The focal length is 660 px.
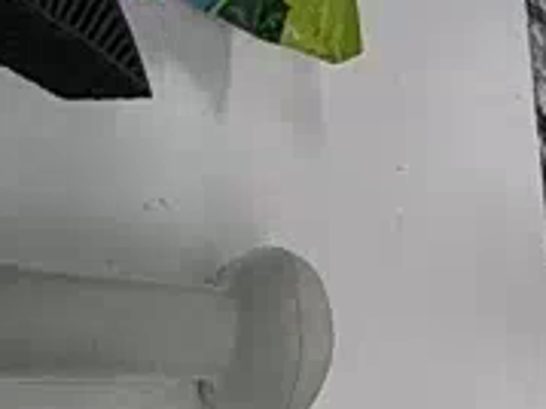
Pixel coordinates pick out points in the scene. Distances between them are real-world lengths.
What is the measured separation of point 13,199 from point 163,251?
0.059 metres

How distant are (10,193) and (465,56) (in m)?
0.350

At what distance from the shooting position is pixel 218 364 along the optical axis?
23.7 cm

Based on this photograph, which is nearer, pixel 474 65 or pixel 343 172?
pixel 343 172

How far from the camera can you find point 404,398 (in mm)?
369

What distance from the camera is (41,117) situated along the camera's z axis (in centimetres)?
25.3

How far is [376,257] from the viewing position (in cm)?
37.1

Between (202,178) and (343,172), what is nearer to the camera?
(202,178)

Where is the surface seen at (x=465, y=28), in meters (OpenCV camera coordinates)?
(0.144, -0.131, 0.490)

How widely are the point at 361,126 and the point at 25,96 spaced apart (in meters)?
0.189

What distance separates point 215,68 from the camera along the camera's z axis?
12.29 inches

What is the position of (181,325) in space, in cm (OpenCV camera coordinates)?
(-3.0, 4.1, 22.8)

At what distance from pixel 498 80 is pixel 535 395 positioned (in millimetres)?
250

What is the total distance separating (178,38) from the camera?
11.89 inches

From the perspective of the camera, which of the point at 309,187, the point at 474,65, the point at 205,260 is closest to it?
the point at 205,260

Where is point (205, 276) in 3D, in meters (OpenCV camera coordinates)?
(-0.027, 0.031, 0.289)

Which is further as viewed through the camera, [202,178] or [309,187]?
[309,187]

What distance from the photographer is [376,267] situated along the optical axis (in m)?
0.369

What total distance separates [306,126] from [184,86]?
7.4 cm

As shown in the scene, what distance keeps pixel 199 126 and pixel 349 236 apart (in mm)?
104

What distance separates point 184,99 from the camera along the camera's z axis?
297 mm

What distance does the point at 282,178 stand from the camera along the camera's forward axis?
330 millimetres

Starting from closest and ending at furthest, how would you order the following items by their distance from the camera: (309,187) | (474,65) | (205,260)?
(205,260) → (309,187) → (474,65)
